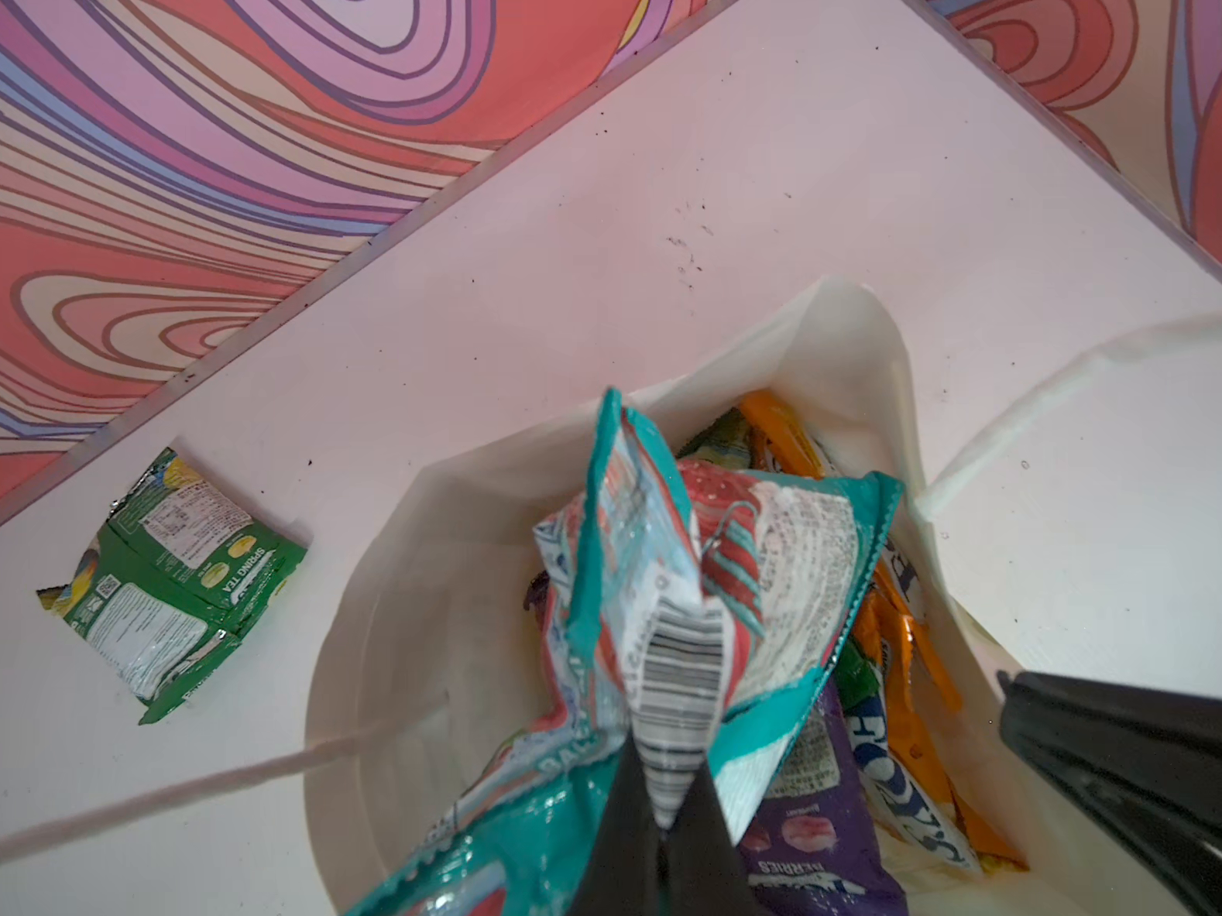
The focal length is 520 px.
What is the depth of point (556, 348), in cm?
42.5
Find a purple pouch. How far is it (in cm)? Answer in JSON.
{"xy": [809, 846], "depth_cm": 19.4}
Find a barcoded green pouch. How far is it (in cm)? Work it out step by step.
Pixel: (184, 566)
Edge pixels: (100, 529), (236, 647)
Size in pixels = sqrt((236 - 100)^2 + (647 - 529)^2) = 180 px
True size: about 13.2 cm
Distance = focal length * true size / size in pixels = 520 * 13.2 / 180 = 38.1 cm
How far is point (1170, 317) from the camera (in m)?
0.39
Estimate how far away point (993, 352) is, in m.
0.40
